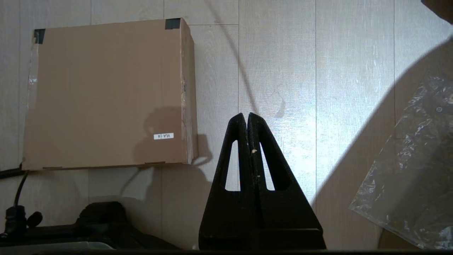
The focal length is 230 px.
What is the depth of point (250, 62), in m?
0.66
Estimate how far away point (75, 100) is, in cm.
49.7
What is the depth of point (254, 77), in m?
0.66
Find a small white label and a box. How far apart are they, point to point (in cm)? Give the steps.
Small white label: pixel (167, 135), depth ≈ 48.9 cm
Box: pixel (112, 110), depth ≈ 49.5 cm
Difference in the image plane ≈ 13.5 cm
Depth difference = 49.5 − 48.9 = 0.6 cm
Distance = √(difference in the image plane² + depth difference²) = √(13.5² + 0.6²) = 13.5 cm
